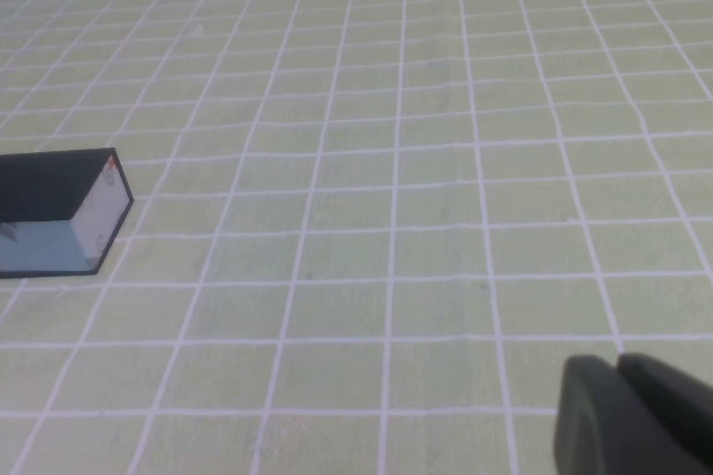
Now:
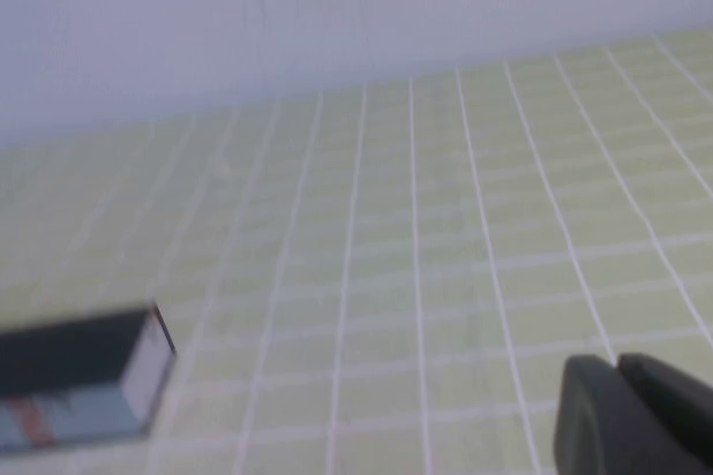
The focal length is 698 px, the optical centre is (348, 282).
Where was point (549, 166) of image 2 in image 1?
[546, 54]
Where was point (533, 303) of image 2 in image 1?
[514, 183]
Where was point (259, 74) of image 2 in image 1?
out of view
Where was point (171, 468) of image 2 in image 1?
[120, 309]
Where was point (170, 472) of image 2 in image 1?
[118, 312]
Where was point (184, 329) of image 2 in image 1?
[144, 178]
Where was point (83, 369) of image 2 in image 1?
[31, 198]
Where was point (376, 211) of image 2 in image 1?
[360, 82]
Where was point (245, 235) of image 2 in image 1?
[217, 94]
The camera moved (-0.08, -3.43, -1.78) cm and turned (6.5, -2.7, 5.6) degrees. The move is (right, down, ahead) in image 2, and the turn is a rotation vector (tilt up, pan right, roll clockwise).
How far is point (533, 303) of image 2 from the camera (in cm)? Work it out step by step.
Same point in image 1: (514, 183)
Lens distortion: small
With the camera's turn undone = (514, 183) rotated by (-6.5, 2.7, -5.6) degrees = (540, 245)
Parallax in y = 245 - 303 = -58 px
Pixels from centre = 245 - 282 = -37 px
Depth = (focal length * move down - pixels from centre * move ahead) / parallax = (698 * (-3.43) - (-37) * (-1.78)) / (-58) = (-2394.14 - 65.86) / (-58) = -2460 / (-58) = 42.4 cm
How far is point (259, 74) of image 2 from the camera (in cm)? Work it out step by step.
Same point in image 1: out of view, so can't triangulate
Estimated depth: about 76.4 cm
